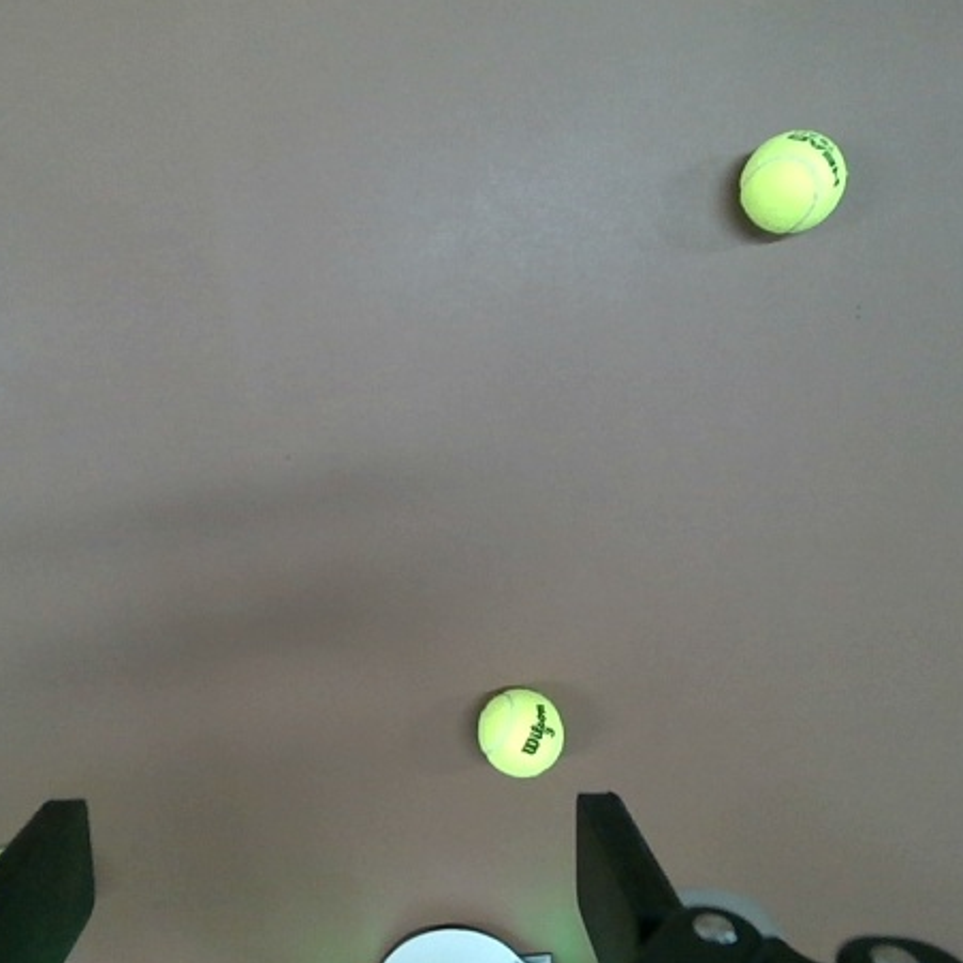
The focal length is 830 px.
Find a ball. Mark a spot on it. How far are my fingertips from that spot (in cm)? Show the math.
Where the fingertips would meet: pixel (334, 808), depth ≈ 16.4 cm
Ball: pixel (795, 178), depth ≈ 55.1 cm
Ahead = object depth - fingertip depth = 55.1 - 16.4 = 38.7 cm
Right of the fingertips ≈ 28.4 cm
Down from the fingertips ≈ -28.1 cm
Distance = √(ahead² + right² + down²) = √(38.7² + 28.4² + (-28.1)²) = 55.6 cm
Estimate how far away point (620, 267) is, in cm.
62.1
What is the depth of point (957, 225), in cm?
60.5
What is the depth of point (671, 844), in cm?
72.5
